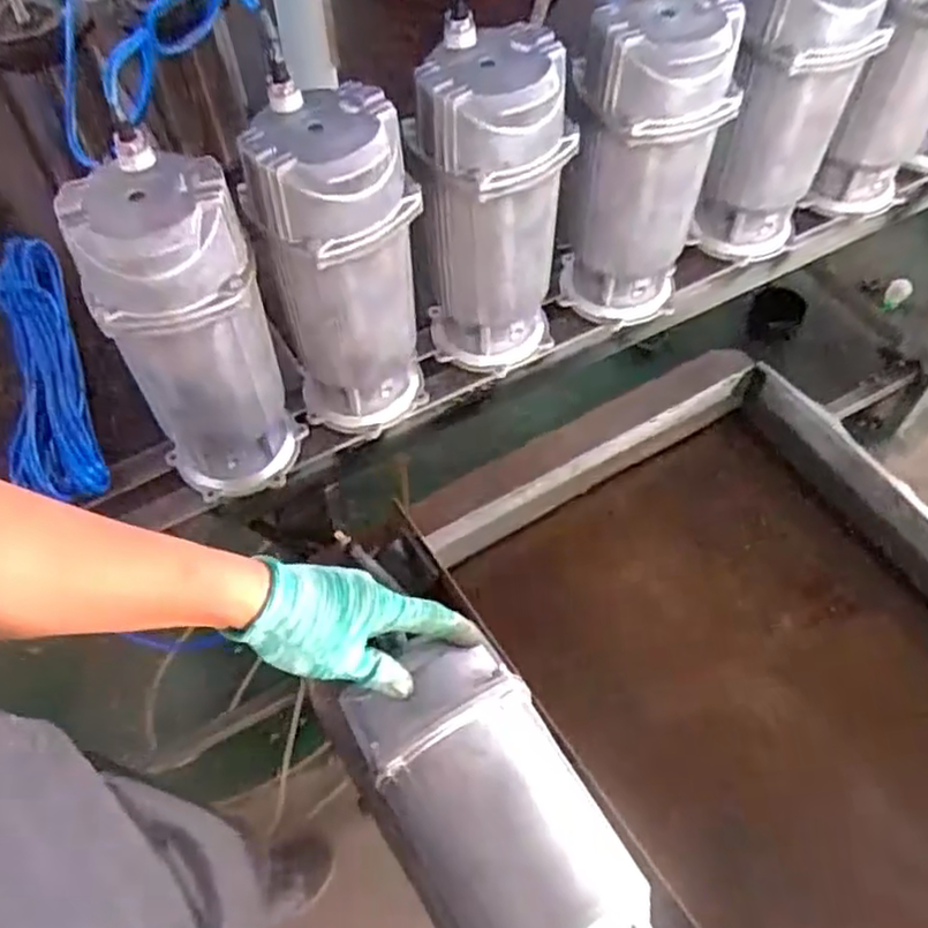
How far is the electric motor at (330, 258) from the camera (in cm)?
73.3
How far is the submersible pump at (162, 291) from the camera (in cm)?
70.0
